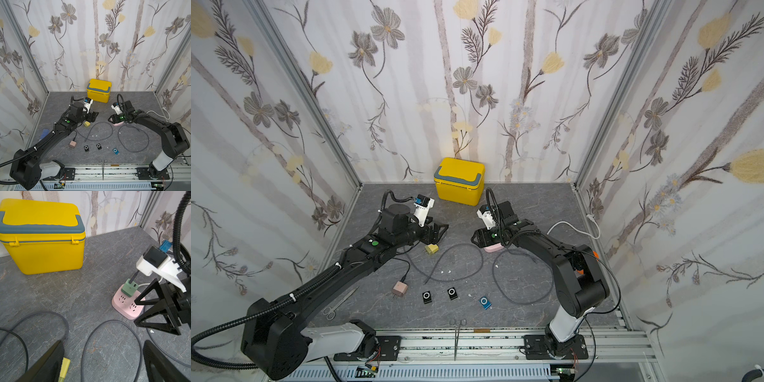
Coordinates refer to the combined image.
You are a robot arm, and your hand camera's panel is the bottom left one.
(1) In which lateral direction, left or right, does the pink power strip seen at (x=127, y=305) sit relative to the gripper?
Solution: right
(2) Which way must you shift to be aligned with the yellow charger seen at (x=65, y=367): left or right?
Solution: left
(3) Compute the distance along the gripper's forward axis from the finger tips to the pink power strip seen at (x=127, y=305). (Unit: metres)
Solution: 0.218 m
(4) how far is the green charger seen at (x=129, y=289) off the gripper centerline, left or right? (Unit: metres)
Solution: 0.086 m right
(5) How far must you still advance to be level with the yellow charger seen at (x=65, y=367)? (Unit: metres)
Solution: 0.070 m
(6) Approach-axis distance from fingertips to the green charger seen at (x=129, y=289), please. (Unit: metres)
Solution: 0.230 m
